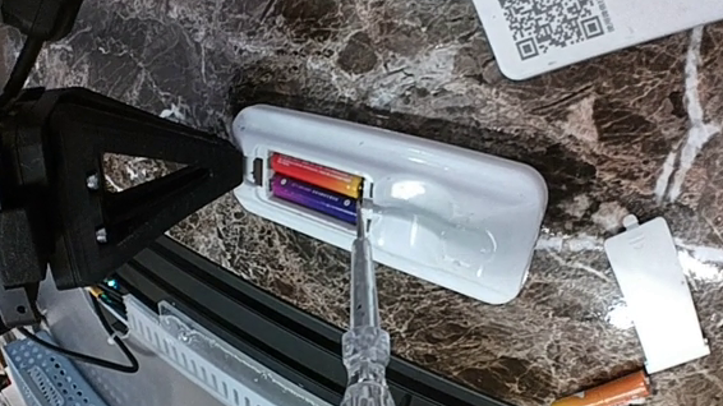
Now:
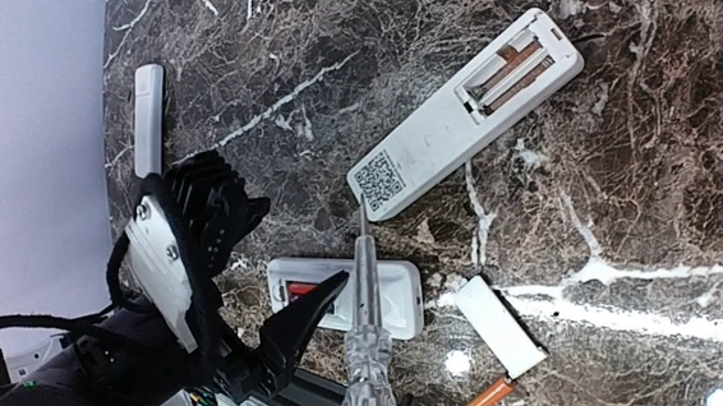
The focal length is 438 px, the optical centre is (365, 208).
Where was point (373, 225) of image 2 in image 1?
[475, 82]
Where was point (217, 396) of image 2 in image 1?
[126, 298]
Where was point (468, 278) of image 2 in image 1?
[639, 217]
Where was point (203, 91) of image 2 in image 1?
out of view
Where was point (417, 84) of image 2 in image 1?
out of view
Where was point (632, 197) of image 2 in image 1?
out of view
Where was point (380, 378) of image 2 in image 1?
on the gripper
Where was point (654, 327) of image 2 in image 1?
out of view
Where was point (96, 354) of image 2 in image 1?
out of view
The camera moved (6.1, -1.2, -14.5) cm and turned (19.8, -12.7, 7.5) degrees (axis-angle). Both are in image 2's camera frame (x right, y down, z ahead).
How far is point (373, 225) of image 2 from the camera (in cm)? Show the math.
In image 1: (475, 82)
Lens distortion: small
With the camera's turn undone = (475, 82) rotated by (-19.8, 12.7, -7.5) degrees = (570, 213)
Parallax in x = 570 - 373 = 197 px
Pixels from centre = 570 - 365 = 205 px
Depth = (focal length * move right - pixels from centre * move ahead) / parallax = (438 * 6.1 - 205 * (-14.5)) / 197 = (2671.8 - (-2972.5)) / 197 = 5644.3 / 197 = 28.7 cm
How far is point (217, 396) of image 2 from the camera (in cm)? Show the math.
In image 1: (126, 298)
Lens distortion: too large to triangulate
Depth by eye ~ 44.9 cm
